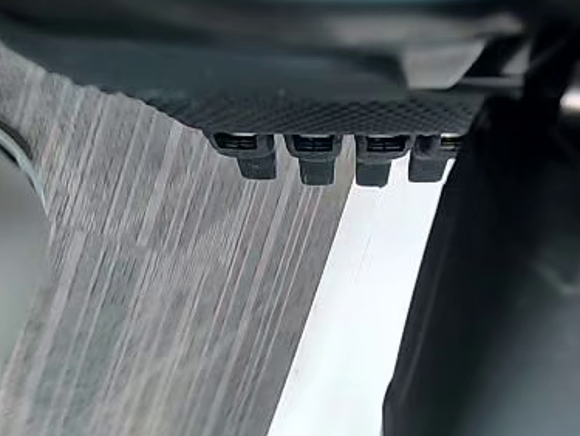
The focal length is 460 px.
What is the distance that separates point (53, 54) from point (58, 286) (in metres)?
0.626

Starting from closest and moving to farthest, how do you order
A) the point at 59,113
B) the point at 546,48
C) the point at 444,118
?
the point at 546,48 < the point at 444,118 < the point at 59,113

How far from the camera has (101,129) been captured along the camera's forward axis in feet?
2.025

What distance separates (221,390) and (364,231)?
33.1cm

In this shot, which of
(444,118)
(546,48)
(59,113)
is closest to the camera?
(546,48)

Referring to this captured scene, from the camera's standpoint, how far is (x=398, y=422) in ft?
0.193

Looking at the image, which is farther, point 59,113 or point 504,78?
point 59,113

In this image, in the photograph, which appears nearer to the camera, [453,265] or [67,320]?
[453,265]

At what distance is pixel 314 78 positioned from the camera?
0.202 ft

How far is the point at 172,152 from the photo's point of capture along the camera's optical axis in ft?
2.139

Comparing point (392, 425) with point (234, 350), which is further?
point (234, 350)

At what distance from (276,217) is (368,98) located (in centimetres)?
65.0

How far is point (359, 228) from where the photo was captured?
0.697 meters

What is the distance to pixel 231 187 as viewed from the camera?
0.686 meters

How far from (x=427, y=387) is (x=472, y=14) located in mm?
41

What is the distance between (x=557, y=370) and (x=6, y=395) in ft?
2.359

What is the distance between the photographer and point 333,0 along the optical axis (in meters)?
0.048

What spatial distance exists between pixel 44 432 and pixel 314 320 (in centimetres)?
39.6

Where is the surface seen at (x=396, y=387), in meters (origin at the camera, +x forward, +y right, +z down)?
(0.062, 0.015, 0.024)

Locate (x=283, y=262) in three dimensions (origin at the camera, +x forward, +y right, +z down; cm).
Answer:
(72.9, -0.7, 6.8)

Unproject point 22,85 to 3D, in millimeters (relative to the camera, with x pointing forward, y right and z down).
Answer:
(585, -303, -151)

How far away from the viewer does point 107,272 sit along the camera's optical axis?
638 millimetres

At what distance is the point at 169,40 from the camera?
5.5cm
